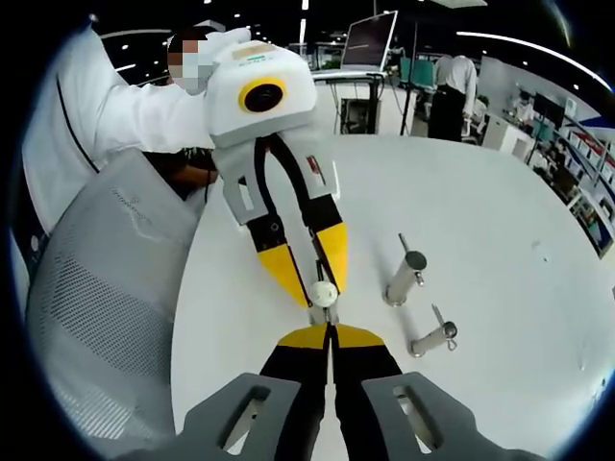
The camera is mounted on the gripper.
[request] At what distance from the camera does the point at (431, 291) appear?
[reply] About 19.5 cm.
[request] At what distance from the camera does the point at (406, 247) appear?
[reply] About 16.1 cm.
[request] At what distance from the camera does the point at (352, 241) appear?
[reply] About 24.7 cm.
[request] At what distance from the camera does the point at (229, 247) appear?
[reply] About 24.3 cm.
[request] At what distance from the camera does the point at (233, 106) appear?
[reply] About 9.2 cm.
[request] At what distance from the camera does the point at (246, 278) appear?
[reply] About 21.3 cm.
